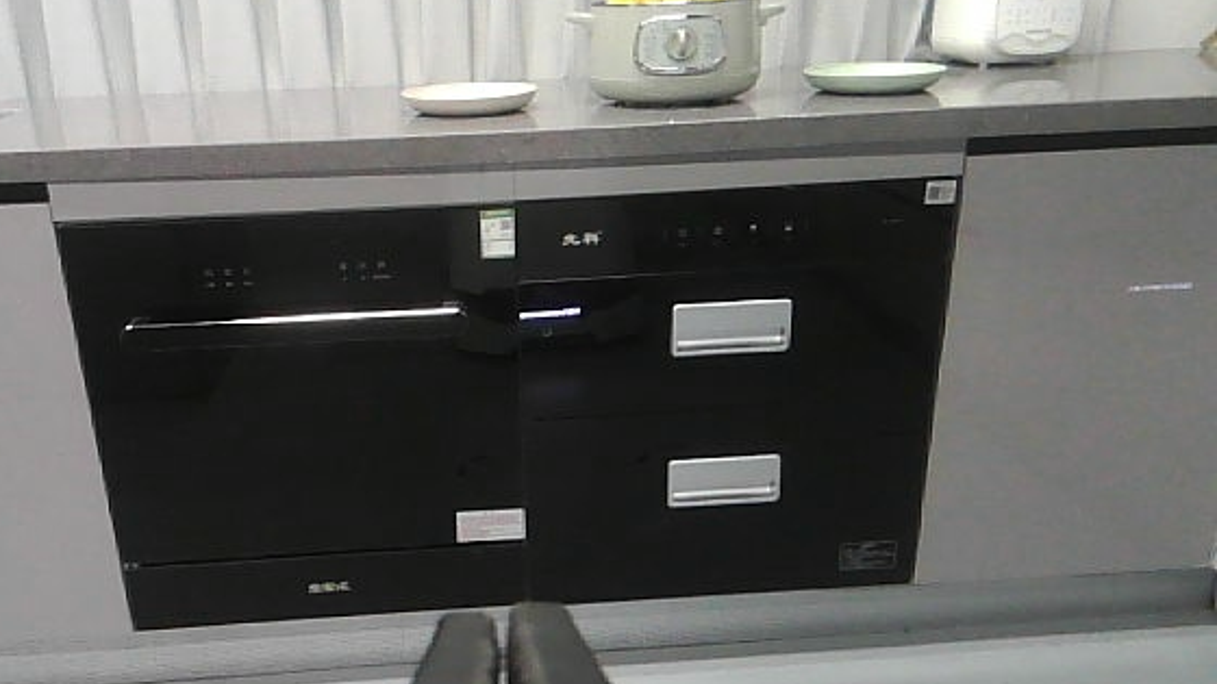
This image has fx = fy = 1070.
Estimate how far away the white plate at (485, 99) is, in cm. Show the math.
Actual span ≈ 18.0 cm
Opposite edges: (403, 99), (533, 99)
Span in the image = 533 - 403 = 130 px
Depth = focal length * actual span / span in the image = 1070 * 18.0 / 130 = 148.2 cm
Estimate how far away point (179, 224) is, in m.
1.36
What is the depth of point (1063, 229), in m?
1.43
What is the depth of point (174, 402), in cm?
145.2
